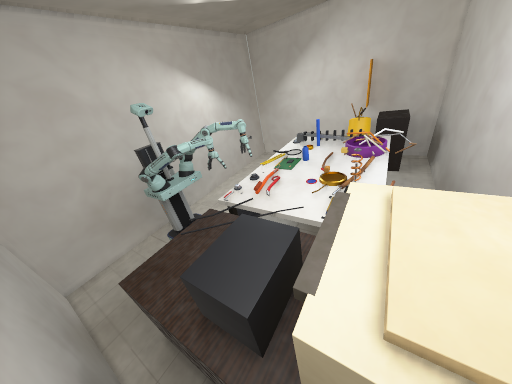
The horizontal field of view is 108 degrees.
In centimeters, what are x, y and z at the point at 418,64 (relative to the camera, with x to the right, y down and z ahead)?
(246.5, -193.4, 282.9)

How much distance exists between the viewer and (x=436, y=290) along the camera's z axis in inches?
15.22

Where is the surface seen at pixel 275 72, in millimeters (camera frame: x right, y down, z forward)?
(414, -2537, 3960)

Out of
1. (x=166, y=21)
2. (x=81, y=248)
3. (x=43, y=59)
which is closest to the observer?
(x=43, y=59)

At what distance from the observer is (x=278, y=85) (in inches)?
159.93

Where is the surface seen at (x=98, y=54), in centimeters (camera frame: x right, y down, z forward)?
(-173.5, -151.4, 205.4)

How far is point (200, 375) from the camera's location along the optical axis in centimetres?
128.9

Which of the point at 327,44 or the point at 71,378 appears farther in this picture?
the point at 327,44

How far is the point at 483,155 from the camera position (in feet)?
4.759

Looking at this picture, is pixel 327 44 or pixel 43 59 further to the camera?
pixel 327 44

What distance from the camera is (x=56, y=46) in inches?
70.71

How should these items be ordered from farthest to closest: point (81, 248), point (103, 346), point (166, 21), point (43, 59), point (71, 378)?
point (166, 21), point (81, 248), point (43, 59), point (103, 346), point (71, 378)

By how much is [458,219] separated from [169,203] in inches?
88.46

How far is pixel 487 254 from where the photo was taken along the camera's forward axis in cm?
43.0

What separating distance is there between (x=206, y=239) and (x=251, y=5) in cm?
316.2

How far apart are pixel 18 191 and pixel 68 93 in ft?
3.460

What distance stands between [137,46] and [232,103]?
1835mm

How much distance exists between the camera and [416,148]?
335.7cm

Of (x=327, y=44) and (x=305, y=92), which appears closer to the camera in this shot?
(x=327, y=44)

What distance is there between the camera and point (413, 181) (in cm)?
274.7

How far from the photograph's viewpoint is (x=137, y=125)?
2467 millimetres

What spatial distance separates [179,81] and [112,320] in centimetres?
311.8

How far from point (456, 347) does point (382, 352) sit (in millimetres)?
112
